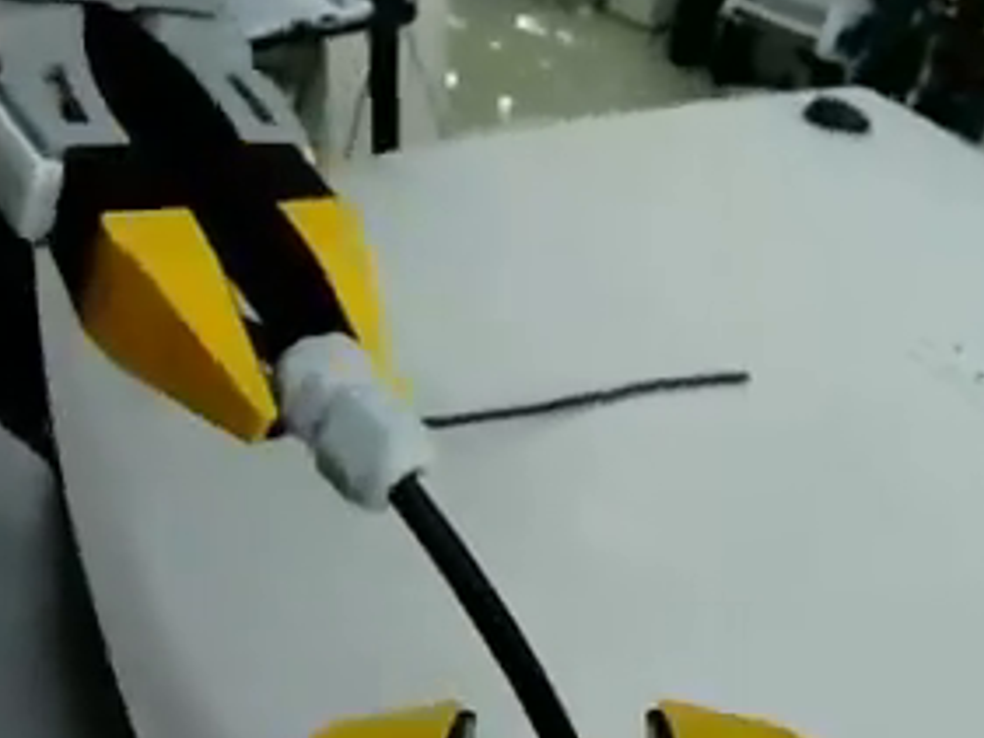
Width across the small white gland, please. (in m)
0.017

